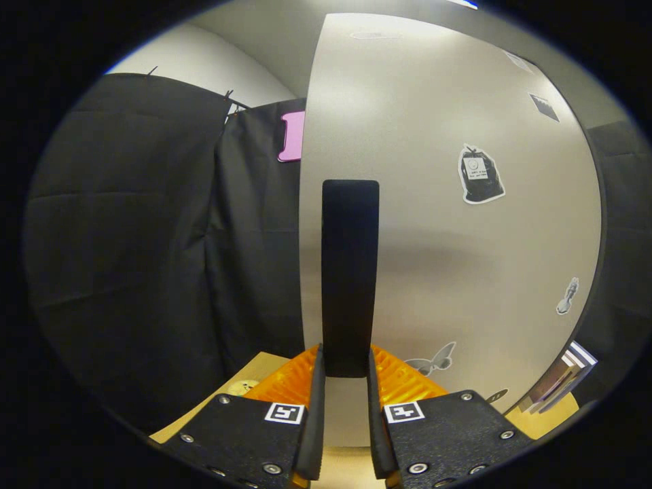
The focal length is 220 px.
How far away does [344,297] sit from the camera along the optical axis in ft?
0.402

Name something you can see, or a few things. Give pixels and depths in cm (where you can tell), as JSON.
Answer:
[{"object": "wooden counter", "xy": [261, 369]}, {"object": "cabinet door", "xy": [451, 259], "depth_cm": 15.2}]

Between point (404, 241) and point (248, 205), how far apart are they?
0.804 m

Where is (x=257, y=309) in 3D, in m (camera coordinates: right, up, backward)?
(-0.290, -0.306, -0.847)

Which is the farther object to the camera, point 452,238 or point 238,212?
point 238,212

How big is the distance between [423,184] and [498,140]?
0.105 meters

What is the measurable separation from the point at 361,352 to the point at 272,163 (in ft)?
2.928

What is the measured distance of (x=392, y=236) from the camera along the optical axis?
15.9 centimetres

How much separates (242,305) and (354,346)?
85.9 centimetres

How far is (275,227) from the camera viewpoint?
84.6 centimetres

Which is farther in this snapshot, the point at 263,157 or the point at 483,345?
the point at 263,157

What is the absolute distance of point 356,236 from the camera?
0.117 m

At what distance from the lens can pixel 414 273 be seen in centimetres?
15.8

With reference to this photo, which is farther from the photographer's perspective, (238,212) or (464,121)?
(238,212)

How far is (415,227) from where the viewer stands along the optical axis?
0.156 metres

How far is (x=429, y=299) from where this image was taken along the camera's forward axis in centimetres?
15.7

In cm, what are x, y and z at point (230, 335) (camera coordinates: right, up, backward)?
(-45.9, -48.2, -86.8)

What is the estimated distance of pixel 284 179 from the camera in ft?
2.733
